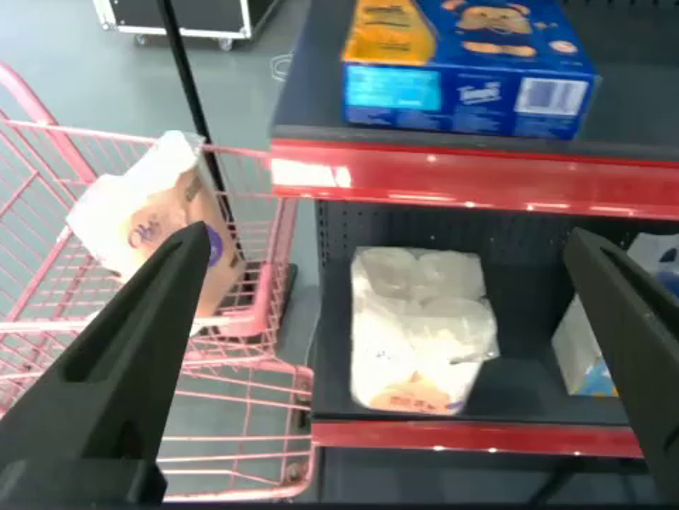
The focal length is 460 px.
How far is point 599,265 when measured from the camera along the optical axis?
0.352ft

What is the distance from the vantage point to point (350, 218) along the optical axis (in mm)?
770

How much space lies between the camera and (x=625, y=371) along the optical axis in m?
0.095

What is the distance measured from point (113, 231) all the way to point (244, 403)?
725mm

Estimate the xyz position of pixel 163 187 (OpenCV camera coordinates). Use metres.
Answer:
(-0.198, -0.075, 0.533)

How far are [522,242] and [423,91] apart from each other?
0.549m

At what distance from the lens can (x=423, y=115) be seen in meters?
0.309

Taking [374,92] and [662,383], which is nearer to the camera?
[662,383]

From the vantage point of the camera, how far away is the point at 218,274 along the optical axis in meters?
0.630

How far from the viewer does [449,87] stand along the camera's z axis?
293 millimetres

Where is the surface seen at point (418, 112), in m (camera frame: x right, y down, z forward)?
(0.052, -0.094, 0.308)

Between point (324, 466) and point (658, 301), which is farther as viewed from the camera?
point (324, 466)

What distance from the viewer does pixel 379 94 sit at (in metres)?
0.304

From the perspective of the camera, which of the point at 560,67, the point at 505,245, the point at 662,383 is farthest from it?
the point at 505,245

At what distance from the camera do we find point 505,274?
0.791m

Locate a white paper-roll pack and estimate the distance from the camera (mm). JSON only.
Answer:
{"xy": [154, 218], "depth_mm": 533}

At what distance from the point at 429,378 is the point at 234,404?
0.708 metres

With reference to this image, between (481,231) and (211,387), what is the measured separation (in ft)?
2.543
